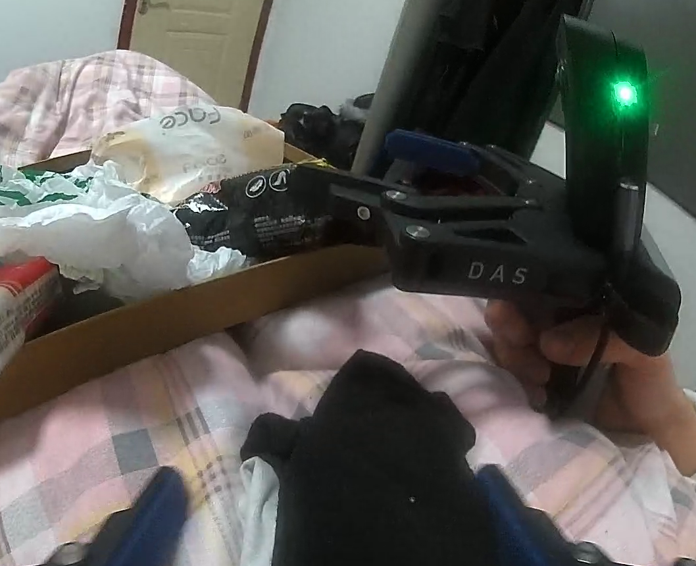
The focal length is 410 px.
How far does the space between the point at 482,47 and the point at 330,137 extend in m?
0.631

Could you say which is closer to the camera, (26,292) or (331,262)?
(26,292)

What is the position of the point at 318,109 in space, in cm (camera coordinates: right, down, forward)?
(-9.7, -63.4, 137.3)

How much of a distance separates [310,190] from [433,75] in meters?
1.191

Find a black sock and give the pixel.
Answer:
(381, 543)

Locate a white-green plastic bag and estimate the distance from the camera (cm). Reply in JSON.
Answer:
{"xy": [58, 221], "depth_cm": 9.2}

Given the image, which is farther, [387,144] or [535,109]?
[535,109]

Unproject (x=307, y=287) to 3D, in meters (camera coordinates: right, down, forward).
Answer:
(-0.022, 0.002, 0.217)

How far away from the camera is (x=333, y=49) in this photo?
74.77 inches

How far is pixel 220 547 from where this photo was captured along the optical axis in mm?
87

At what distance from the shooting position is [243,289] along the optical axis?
0.603ft

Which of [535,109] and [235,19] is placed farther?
[235,19]

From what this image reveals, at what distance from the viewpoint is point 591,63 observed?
0.316 ft

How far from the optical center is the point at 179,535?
87mm

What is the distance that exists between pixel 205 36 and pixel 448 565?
251.2 cm

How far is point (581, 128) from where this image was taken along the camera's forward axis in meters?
0.109

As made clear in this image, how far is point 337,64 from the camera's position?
191.0 centimetres

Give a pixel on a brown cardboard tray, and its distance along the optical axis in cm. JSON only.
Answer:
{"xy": [111, 339], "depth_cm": 14.2}

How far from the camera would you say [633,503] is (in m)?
0.117

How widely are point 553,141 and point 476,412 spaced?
973 mm
